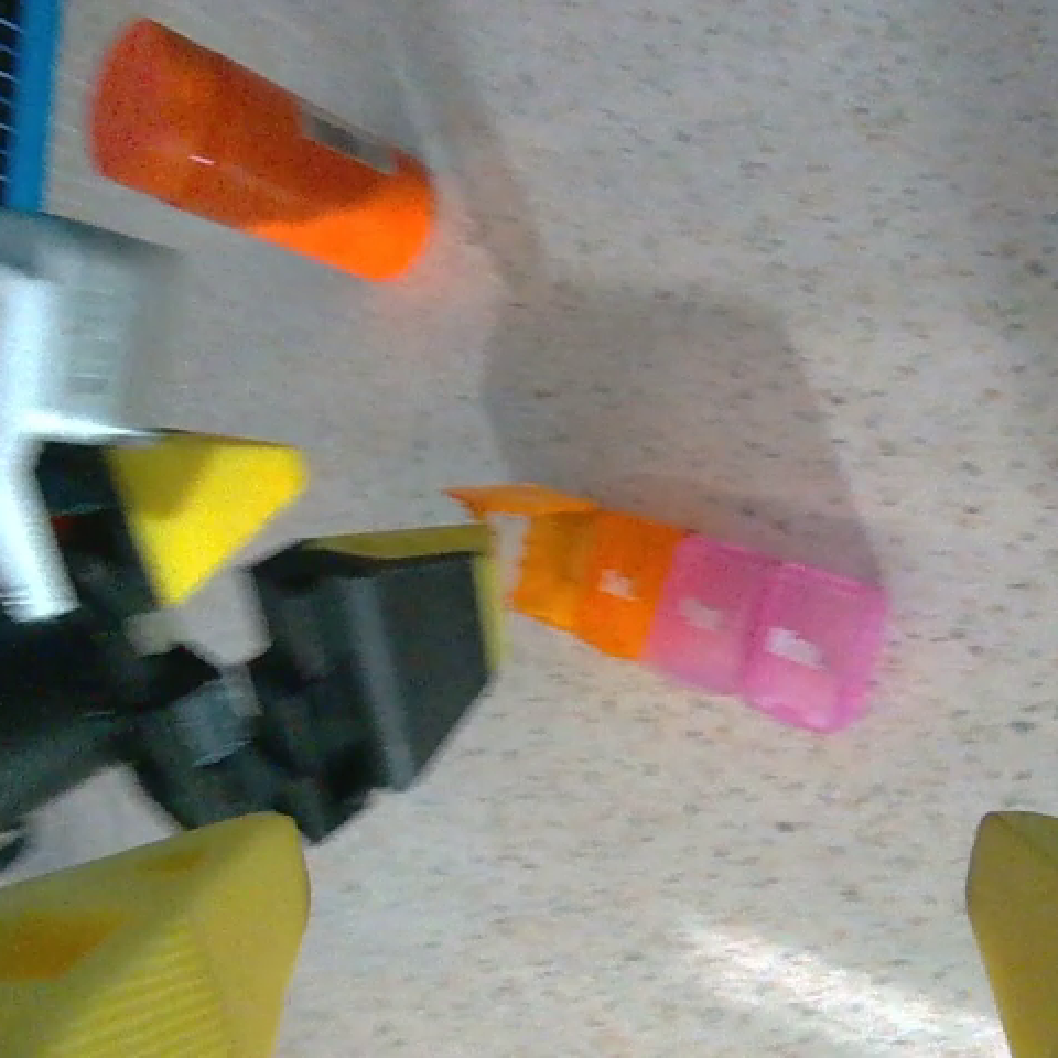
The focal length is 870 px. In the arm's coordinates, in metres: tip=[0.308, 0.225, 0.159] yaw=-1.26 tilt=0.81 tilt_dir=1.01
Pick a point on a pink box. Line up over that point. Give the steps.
Pink box: at (818, 638)
Going straight down, the gripper lands at: (969, 733)
Error right in the image: about -0.029 m
Error up in the image: about 0.025 m
Image right, in the arm's axes = (cos(yaw), sin(yaw)) = (cos(-1.26), sin(-1.26)) = (0.306, -0.952)
Image up, in the arm's axes = (-sin(yaw), cos(yaw)) = (0.952, 0.306)
Move = error right * image right + error up * image up = -0.029 * (0.306, -0.952) + 0.025 * (0.952, 0.306) = (0.015, 0.035) m
New position = tip + move = (0.308, 0.225) + (0.015, 0.035) = (0.323, 0.260) m
Distance to move = sqrt(0.015^2 + 0.035^2) = 0.038 m
Lined up already (within 0.02 m)? 0.038 >= 0.02, so no
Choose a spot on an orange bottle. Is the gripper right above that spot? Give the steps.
Orange bottle: at (201, 133)
Going straight down, the gripper lands at: (969, 733)
Error right in the image: about -0.194 m
Error up in the image: about 0.183 m
Image right, in the arm's axes = (cos(yaw), sin(yaw)) = (cos(-1.26), sin(-1.26)) = (0.306, -0.952)
Image up, in the arm's axes = (-sin(yaw), cos(yaw)) = (0.952, 0.306)
Move = error right * image right + error up * image up = -0.194 * (0.306, -0.952) + 0.183 * (0.952, 0.306) = (0.115, 0.241) m
New position = tip + move = (0.308, 0.225) + (0.115, 0.241) = (0.423, 0.466) m
Distance to move = sqrt(0.115^2 + 0.241^2) = 0.267 m
Lined up (within 0.02 m)? 0.267 >= 0.02, so no
